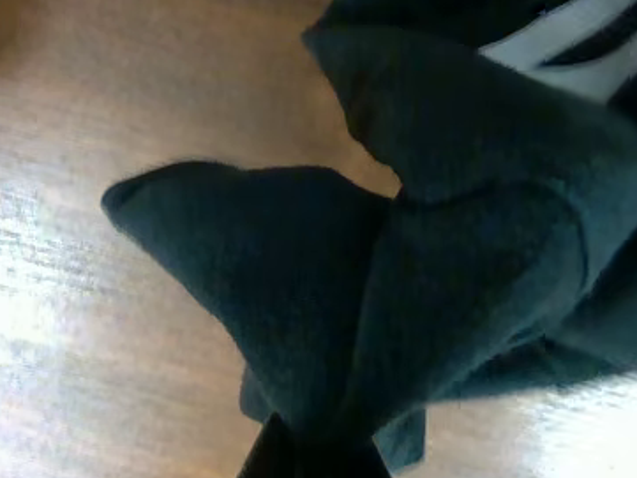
[request] How far apart are the point at (209, 334) and the point at (237, 406) in real space, point to point? Reply in plain English.
[reply] A string stretched from the point at (209, 334) to the point at (237, 406) would measure 4.0 cm.
[request] How far from the point at (230, 9) is the point at (450, 20)? Reply in plain English.
[reply] Straight-line distance, the point at (450, 20) to the point at (230, 9): 7.8 cm.
[request] Find the distance between the point at (209, 334) and the camera. Reply in plain English.
[reply] From the viewpoint of this photo, the point at (209, 334) is 25.8 cm away.
[request] Tell me the distance between the camera and the point at (470, 427). Reply in plain English.
[reply] The picture puts the point at (470, 427) at a depth of 25.5 cm.
